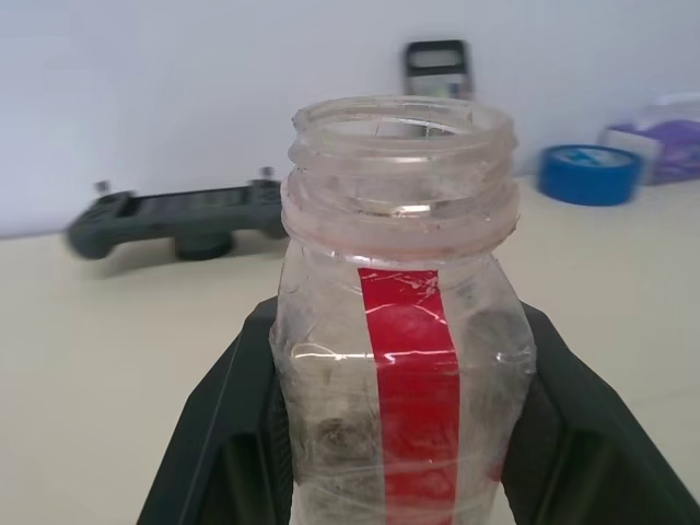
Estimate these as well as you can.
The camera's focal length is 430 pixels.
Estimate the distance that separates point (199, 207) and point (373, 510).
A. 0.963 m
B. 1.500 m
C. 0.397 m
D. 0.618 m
C
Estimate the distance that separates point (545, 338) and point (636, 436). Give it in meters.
0.018 m.
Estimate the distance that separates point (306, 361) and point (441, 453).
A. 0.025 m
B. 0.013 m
A
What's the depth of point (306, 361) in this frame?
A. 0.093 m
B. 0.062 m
B
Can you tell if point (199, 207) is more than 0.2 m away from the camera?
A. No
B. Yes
B
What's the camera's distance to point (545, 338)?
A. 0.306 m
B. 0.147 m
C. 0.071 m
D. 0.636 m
C
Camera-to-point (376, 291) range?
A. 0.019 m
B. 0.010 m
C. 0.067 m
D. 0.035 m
C
